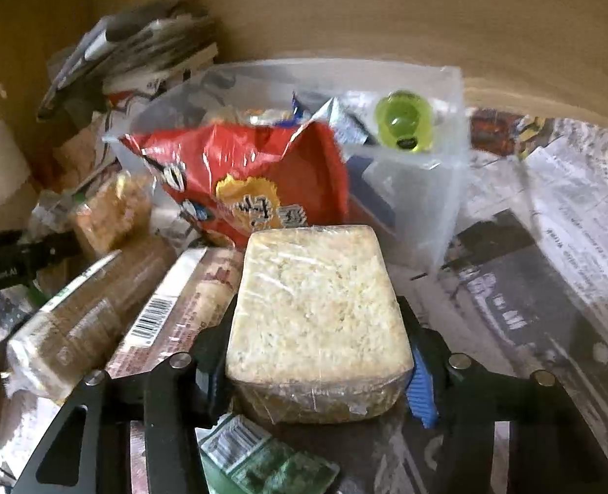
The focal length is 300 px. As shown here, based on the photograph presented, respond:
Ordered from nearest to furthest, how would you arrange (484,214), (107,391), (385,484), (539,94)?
(107,391), (385,484), (484,214), (539,94)

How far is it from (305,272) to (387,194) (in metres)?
0.05

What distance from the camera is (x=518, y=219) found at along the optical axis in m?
0.17

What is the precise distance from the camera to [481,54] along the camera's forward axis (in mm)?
224

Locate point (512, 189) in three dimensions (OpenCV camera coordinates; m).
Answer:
(0.162, -0.043, 0.192)

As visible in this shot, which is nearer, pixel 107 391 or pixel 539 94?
pixel 107 391

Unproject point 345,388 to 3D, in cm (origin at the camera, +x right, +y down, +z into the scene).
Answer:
(1.2, 4.2, 8.3)

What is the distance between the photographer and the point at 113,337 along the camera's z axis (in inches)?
4.44

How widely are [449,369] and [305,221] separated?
84mm

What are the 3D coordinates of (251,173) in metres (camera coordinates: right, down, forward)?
(-0.020, -0.028, 0.112)

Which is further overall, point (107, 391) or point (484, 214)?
point (484, 214)

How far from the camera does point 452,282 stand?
6.00 inches

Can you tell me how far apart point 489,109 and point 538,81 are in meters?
0.07

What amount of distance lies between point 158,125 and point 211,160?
0.16 meters

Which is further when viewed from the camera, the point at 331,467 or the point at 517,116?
the point at 517,116

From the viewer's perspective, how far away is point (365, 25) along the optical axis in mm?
253

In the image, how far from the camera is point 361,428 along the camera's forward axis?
108mm

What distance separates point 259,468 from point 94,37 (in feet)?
1.25

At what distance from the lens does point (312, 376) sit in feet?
0.26

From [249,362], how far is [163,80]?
303 millimetres

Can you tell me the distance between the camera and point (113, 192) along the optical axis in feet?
0.48

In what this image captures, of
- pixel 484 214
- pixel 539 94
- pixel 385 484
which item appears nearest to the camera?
pixel 385 484

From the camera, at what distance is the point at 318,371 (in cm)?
8.2
